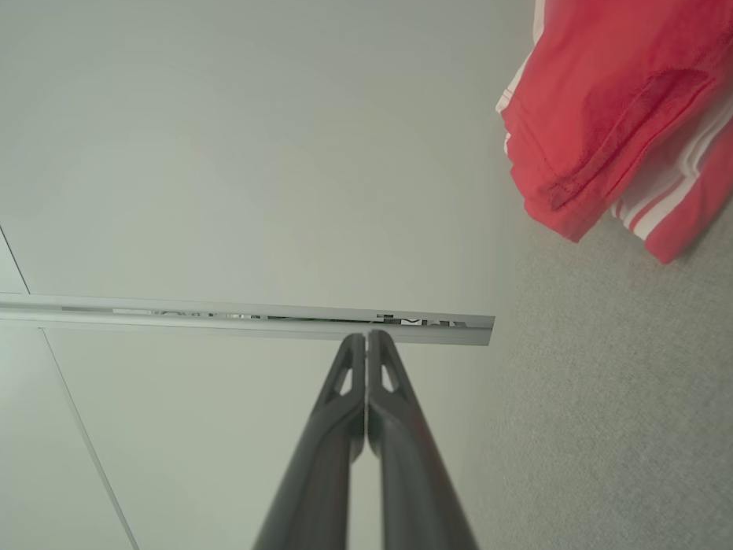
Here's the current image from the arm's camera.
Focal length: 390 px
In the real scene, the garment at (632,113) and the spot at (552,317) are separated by 16.4 cm, point to point.
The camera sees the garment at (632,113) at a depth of 19.4 cm.
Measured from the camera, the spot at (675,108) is 17.3 cm away.
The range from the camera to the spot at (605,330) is 23.3 cm.
